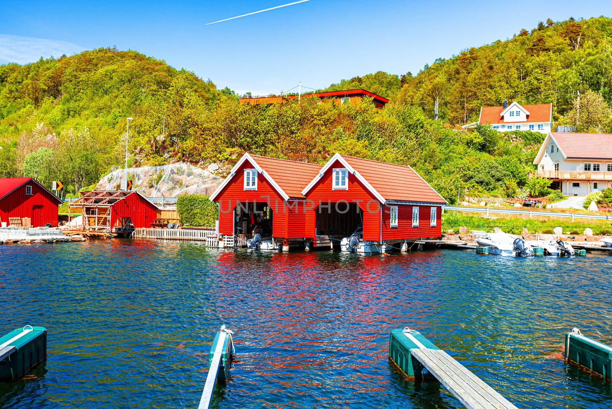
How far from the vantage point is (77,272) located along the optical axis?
32.1m

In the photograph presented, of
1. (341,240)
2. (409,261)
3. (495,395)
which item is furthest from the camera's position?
(341,240)

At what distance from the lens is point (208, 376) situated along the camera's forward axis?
12.3 meters

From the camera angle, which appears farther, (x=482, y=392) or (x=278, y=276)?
(x=278, y=276)

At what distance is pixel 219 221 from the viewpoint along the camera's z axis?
49.3 meters

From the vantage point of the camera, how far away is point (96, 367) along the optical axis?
15.1 meters

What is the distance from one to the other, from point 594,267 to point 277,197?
26114 mm

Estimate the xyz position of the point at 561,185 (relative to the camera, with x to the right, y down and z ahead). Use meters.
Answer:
(36.87, -2.67, 70.81)

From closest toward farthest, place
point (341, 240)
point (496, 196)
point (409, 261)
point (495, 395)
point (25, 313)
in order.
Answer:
point (495, 395), point (25, 313), point (409, 261), point (341, 240), point (496, 196)

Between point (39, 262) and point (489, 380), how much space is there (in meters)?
33.5

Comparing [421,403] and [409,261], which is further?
[409,261]

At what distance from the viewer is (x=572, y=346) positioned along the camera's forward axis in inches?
627

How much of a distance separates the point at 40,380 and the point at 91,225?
49438 mm

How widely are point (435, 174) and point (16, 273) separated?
56.8 metres

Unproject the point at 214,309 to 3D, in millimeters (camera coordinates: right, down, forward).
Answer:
(-4183, 4814, 22516)

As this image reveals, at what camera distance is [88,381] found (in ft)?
46.1

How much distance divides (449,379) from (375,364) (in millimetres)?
3796

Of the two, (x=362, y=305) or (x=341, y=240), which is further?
(x=341, y=240)

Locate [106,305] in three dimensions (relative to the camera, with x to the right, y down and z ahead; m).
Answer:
(-9.37, 4.72, 23.08)

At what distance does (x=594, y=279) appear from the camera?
31.4m

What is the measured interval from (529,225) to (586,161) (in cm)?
2579

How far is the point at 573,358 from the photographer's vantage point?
1584 cm

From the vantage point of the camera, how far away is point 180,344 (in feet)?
57.0
